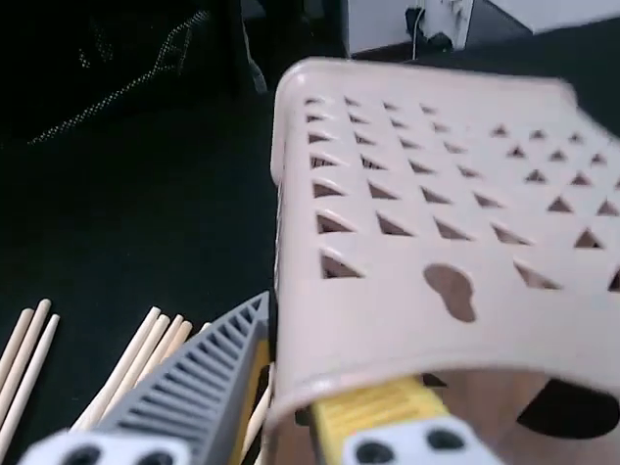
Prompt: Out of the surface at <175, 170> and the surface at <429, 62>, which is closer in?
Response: surface at <175, 170>

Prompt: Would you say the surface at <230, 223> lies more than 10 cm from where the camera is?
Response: Yes

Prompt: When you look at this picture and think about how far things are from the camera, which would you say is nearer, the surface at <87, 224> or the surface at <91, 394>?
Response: surface at <91, 394>

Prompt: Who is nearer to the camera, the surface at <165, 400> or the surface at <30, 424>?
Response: surface at <165, 400>

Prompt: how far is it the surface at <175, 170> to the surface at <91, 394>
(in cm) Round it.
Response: 16

